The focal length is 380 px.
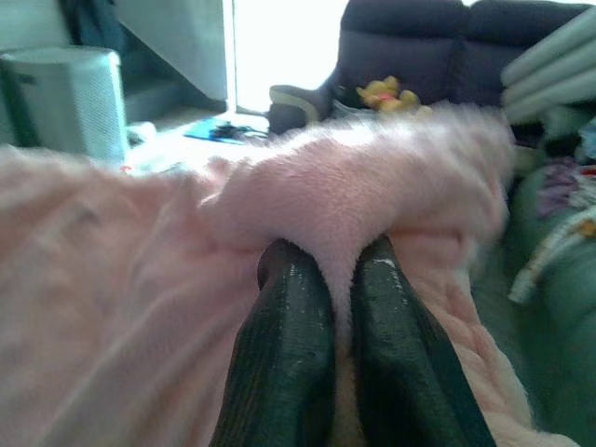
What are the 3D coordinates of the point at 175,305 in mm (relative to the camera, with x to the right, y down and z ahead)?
(-33, 22, 100)

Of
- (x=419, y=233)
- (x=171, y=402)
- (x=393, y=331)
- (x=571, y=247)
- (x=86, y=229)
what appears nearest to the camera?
(x=393, y=331)

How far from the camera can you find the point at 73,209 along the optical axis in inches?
5.80

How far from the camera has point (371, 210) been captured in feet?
0.254

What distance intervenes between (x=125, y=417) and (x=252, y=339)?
0.158 feet

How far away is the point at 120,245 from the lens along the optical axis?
0.137 metres

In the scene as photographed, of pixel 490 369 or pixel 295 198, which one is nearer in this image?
pixel 295 198

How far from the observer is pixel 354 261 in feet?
0.233

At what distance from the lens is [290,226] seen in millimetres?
80

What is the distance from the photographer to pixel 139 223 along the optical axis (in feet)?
0.483

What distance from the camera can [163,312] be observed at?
0.322 feet

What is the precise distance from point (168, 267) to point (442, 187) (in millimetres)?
85

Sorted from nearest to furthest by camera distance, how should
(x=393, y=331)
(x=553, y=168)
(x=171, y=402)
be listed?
(x=393, y=331)
(x=171, y=402)
(x=553, y=168)

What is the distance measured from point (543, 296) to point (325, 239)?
3.235 ft

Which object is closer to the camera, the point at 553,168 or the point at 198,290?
the point at 198,290

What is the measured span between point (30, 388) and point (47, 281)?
3.4cm

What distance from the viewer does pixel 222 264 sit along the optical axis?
108 millimetres

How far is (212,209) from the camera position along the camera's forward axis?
108 millimetres

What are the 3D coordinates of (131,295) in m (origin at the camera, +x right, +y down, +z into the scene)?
(-0.051, 0.023, 0.115)

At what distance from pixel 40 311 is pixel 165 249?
0.043 meters

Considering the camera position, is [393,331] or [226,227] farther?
[226,227]

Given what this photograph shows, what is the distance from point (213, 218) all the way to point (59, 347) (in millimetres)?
60

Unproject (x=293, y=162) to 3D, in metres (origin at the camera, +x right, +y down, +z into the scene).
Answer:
(-0.001, -0.013, 0.085)
